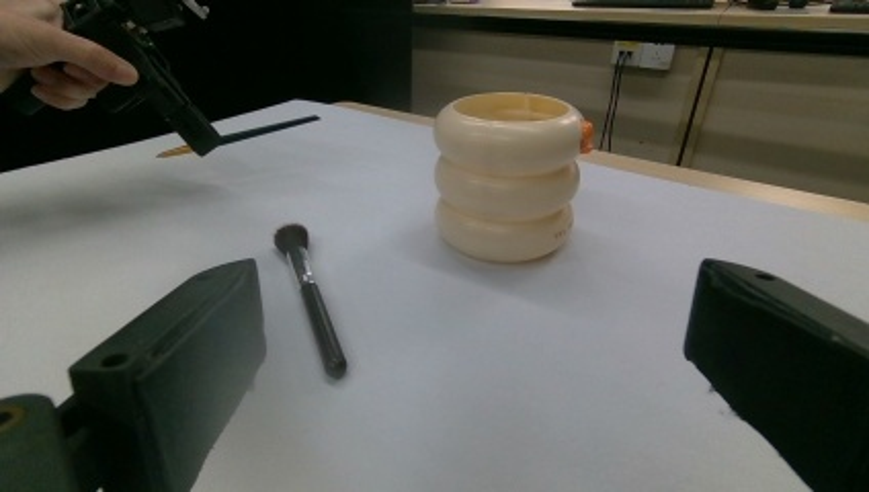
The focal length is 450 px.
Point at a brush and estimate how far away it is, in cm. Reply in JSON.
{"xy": [312, 298], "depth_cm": 26.6}
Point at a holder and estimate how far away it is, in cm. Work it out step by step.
Location: (507, 175)
Endpoints: (435, 177), (578, 177)
Span in the image = 578 - 435 = 143 px
Real span ≈ 9.6 cm
Depth = focal length × real span / span in the image = 450 × 9.6 / 143 = 30.2 cm
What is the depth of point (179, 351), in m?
0.063
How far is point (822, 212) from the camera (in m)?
0.407
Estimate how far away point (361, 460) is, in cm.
18.8
